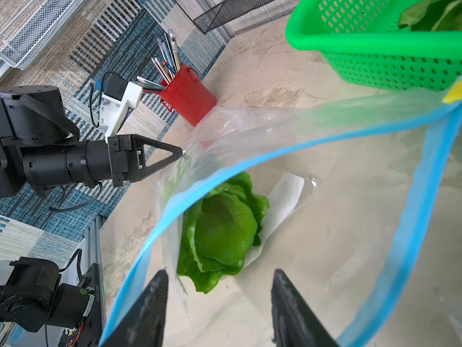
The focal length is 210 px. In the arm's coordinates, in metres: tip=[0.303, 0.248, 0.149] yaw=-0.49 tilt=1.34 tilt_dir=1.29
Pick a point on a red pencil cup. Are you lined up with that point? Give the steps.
Red pencil cup: at (188, 97)
Going straight down, the gripper lands at: (333, 332)
Gap right in the picture ≈ -0.151 m
Gap up in the picture ≈ 0.409 m
Picture right, in the arm's axes = (cos(yaw), sin(yaw)) = (cos(-0.49), sin(-0.49)) = (0.882, -0.471)
Picture up, in the arm's axes = (-sin(yaw), cos(yaw)) = (0.471, 0.882)
Move = gap right · picture right + gap up · picture up = -0.151 · (0.882, -0.471) + 0.409 · (0.471, 0.882) = (0.059, 0.432) m
Target = tip + move = (0.303, 0.248) + (0.059, 0.432) = (0.362, 0.680) m
Length of the move = √(0.059² + 0.432²) = 0.436 m
Lined up (within 0.02 m)? 0.436 ≥ 0.02, so no
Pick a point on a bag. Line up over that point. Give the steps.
Bag: at (355, 227)
Going straight down, the gripper lands at: (333, 332)
Gap right in the picture ≈ 0.045 m
Gap up in the picture ≈ 0.068 m
Picture right, in the arm's axes = (cos(yaw), sin(yaw)) = (cos(-0.49), sin(-0.49)) = (0.882, -0.471)
Picture up, in the arm's axes = (-sin(yaw), cos(yaw)) = (0.471, 0.882)
Move = gap right · picture right + gap up · picture up = 0.045 · (0.882, -0.471) + 0.068 · (0.471, 0.882) = (0.072, 0.039) m
Target = tip + move = (0.303, 0.248) + (0.072, 0.039) = (0.375, 0.287) m
Length of the move = √(0.072² + 0.039²) = 0.082 m
Lined up before the move (within 0.02 m)? 0.082 ≥ 0.02, so no
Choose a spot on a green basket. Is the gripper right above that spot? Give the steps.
Green basket: at (344, 18)
Going straight down, the gripper lands at: (333, 332)
Gap right in the picture ≈ 0.141 m
Gap up in the picture ≈ 0.290 m
Picture right, in the arm's axes = (cos(yaw), sin(yaw)) = (cos(-0.49), sin(-0.49)) = (0.882, -0.471)
Picture up, in the arm's axes = (-sin(yaw), cos(yaw)) = (0.471, 0.882)
Move = gap right · picture right + gap up · picture up = 0.141 · (0.882, -0.471) + 0.290 · (0.471, 0.882) = (0.261, 0.189) m
Target = tip + move = (0.303, 0.248) + (0.261, 0.189) = (0.564, 0.437) m
Length of the move = √(0.261² + 0.189²) = 0.322 m
Lined up (within 0.02 m)? 0.322 ≥ 0.02, so no
